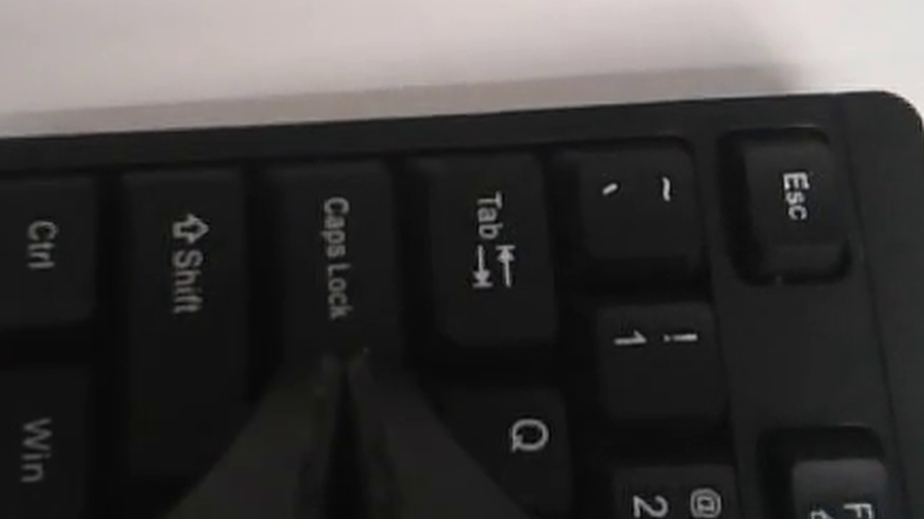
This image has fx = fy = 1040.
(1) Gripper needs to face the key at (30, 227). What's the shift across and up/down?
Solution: left: 1.5 inches; up: 0.9 inches
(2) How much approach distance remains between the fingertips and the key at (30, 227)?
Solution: 0.8 inches
